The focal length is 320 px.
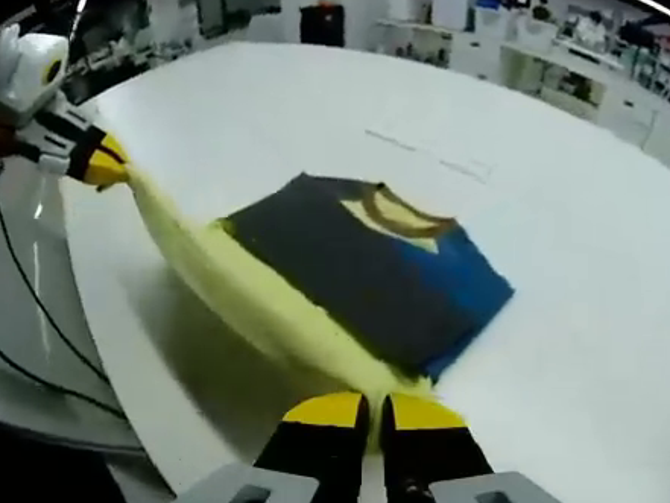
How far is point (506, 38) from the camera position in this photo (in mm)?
1676

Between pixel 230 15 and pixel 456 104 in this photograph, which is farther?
pixel 230 15

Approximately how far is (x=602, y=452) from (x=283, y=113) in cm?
78.9

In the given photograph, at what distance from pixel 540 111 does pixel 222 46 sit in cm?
169.4

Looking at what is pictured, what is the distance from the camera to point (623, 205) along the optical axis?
1.327 ft

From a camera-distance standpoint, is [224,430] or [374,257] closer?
[224,430]

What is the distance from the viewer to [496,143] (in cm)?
55.2

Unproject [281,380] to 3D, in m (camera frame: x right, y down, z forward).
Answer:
(-0.048, 0.114, 0.267)

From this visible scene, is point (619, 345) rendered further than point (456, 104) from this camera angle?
No

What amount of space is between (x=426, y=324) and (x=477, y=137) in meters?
0.456

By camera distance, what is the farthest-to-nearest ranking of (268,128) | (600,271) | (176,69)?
(176,69), (268,128), (600,271)

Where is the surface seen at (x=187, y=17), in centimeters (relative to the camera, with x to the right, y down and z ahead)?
(-235.3, -348.7, 356.1)

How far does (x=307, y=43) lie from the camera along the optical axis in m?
2.424

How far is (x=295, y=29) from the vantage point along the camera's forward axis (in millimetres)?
2586

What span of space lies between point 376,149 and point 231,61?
102.4 centimetres

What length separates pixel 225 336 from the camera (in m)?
0.301

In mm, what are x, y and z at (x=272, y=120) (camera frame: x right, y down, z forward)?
(-139, -279, 647)

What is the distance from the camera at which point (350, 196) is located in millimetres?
420

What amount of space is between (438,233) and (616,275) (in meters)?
0.249

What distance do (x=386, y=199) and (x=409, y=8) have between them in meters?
2.531

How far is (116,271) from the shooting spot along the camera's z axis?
0.374 m

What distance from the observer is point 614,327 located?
248 mm

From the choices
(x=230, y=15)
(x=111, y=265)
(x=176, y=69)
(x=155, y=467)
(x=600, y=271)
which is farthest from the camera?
(x=230, y=15)
